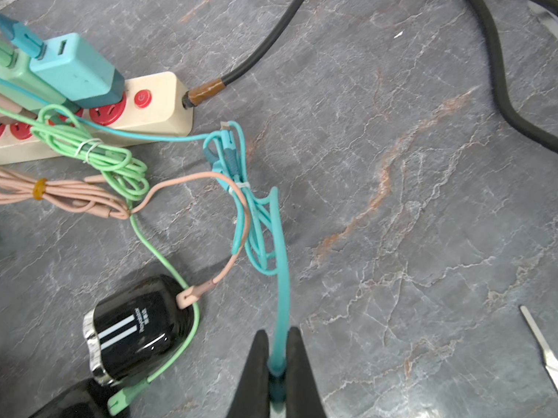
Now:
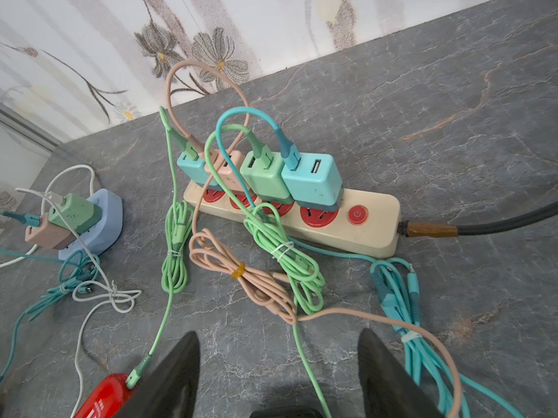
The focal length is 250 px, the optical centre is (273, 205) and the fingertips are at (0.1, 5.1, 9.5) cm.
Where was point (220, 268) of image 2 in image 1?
[18, 196]
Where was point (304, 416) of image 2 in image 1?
[151, 281]
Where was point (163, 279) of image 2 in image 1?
out of view
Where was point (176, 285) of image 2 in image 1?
out of view
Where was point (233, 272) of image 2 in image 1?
[33, 193]
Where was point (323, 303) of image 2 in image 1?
[148, 186]
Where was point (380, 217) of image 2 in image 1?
[161, 93]
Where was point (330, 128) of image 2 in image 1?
[114, 31]
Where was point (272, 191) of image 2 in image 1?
[42, 98]
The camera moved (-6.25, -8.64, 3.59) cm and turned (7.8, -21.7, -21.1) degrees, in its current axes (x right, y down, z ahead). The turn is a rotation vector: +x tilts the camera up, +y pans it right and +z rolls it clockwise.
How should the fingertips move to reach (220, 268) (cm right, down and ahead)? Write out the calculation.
Match in image 1: (18, 196)
Lens distortion: small
Corrected for the turn = (18, 196) rotated by (-7.8, 21.7, 21.1) degrees = (172, 173)
Parallax in y = 173 − 268 = -95 px
Pixels from centre = 173 − 205 = -32 px
Depth = (focal length × move down − pixels from centre × move ahead) ÷ parallax = (250 × (-8.64) − (-32) × 3.59) ÷ (-95) = (-2160 − (-114.88)) ÷ (-95) = -2045.12 ÷ (-95) = 21.5 cm
Right of the camera ≈ -4.6 cm
Down from the camera ≈ 5.1 cm
From the fingertips = (right, down, depth) − fingertips = (-4.6, 5.1, 21.5) − (0.1, 5.1, 9.5) = (-4.7, 0.0, 12.0) cm
Between the fingers? no
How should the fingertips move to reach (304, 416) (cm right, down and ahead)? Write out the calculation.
Match in image 1: (151, 281)
Lens distortion: small
Corrected for the turn = (151, 281) rotated by (-7.8, 21.7, 21.1) degrees = (227, 278)
Parallax in y = 278 − 416 = -138 px
Pixels from centre = 278 − 205 = 73 px
Depth = (focal length × move down − pixels from centre × move ahead) ÷ parallax = (250 × (-8.64) − 73 × 3.59) ÷ (-138) = (-2160 − 262.07) ÷ (-138) = -2422.07 ÷ (-138) = 17.6 cm
Right of the camera ≈ 2.1 cm
Down from the camera ≈ 14.0 cm
From the fingertips = (right, down, depth) − fingertips = (2.1, 14.0, 17.6) − (0.1, 5.1, 9.5) = (2.0, 8.9, 8.1) cm
Between the fingers? no
